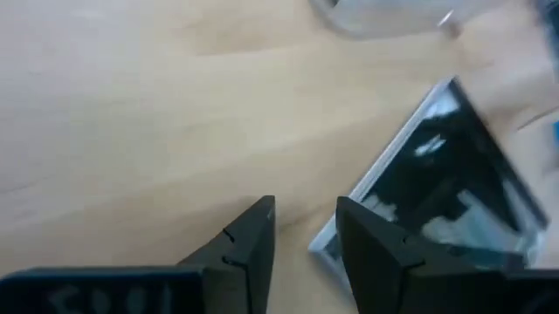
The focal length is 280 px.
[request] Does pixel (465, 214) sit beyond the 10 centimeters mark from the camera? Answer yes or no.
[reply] Yes
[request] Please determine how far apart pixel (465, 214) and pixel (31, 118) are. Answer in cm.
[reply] 20.3
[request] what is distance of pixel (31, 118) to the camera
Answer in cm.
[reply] 8.7
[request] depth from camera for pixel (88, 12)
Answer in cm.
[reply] 9.8
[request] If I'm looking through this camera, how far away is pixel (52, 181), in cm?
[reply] 8.7
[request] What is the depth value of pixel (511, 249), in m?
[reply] 0.175
